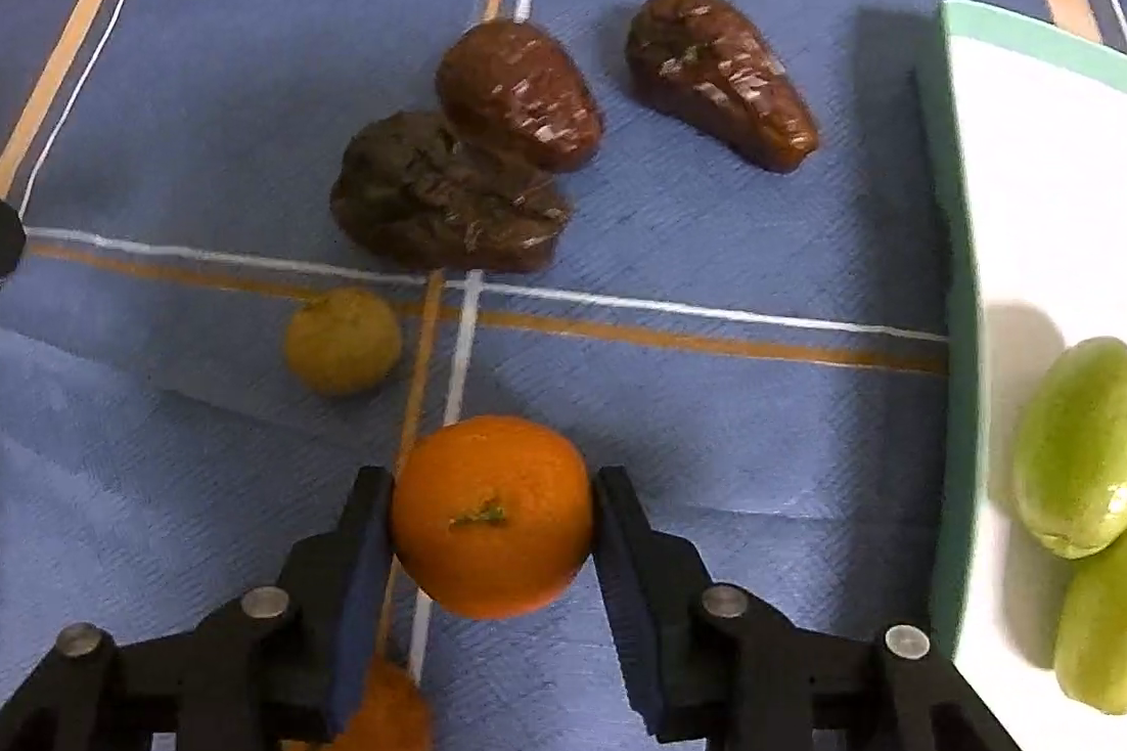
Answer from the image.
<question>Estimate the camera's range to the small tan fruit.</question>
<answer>14.0 cm</answer>
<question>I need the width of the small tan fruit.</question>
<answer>2.9 cm</answer>
